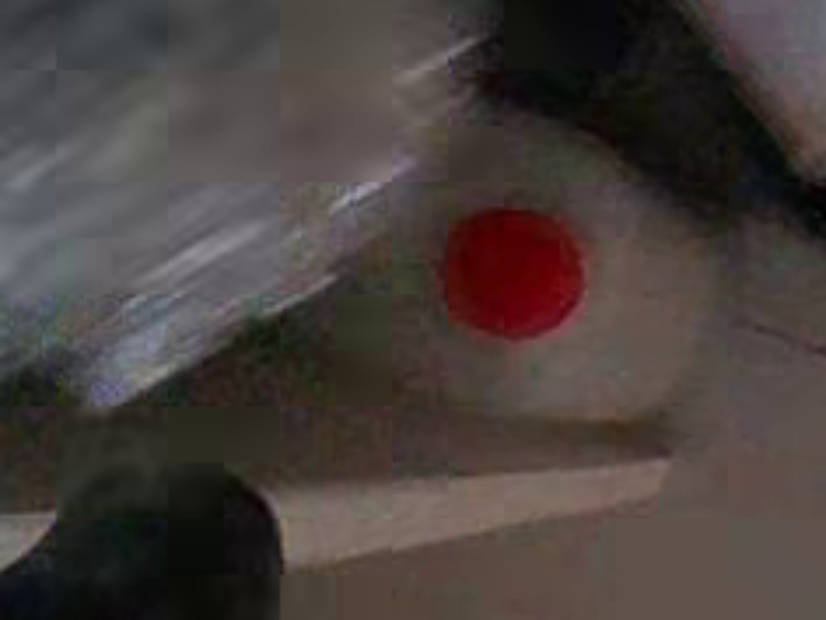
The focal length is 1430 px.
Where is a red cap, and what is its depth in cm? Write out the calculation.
Pixel: (523, 271)
Edges: (442, 274), (586, 274)
Size in pixels = 586 - 442 = 144 px
Physical size ≈ 5.1 cm
Depth = focal length * physical size / size in pixels = 1430 * 5.1 / 144 = 50.6 cm
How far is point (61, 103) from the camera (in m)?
0.133
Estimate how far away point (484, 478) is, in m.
0.420
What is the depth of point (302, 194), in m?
0.163
